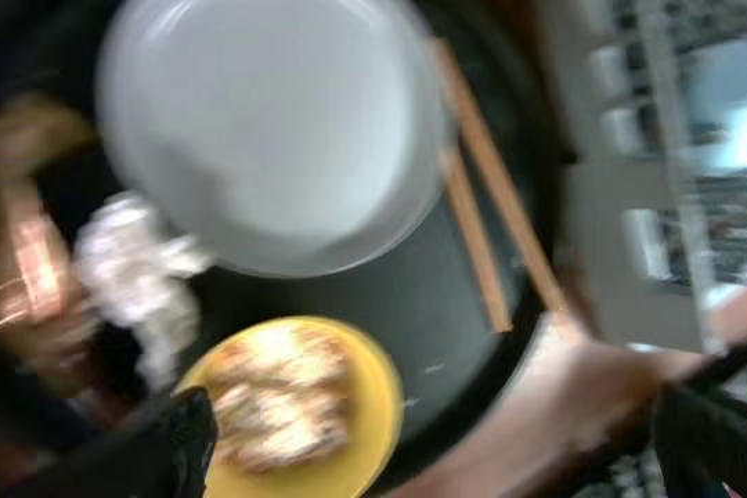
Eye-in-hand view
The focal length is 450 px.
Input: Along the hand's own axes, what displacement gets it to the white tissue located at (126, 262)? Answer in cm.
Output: Move 15.0 cm to the left, 2.8 cm down and 12.1 cm forward.
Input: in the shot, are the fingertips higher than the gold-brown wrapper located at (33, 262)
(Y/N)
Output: N.
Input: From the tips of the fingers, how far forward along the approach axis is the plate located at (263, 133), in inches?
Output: Estimated 7.9 in.
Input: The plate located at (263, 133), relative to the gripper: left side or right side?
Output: Left for the plate located at (263, 133).
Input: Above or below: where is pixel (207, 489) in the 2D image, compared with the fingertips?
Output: In the 2D image, pixel (207, 489) is below the fingertips.
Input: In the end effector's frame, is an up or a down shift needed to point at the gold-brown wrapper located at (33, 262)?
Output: Shift down.
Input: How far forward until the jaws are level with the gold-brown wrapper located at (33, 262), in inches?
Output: 4.4 in from the fingertips.
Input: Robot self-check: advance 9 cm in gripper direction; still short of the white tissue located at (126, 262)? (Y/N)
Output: Y
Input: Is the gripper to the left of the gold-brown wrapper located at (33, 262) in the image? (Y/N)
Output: N
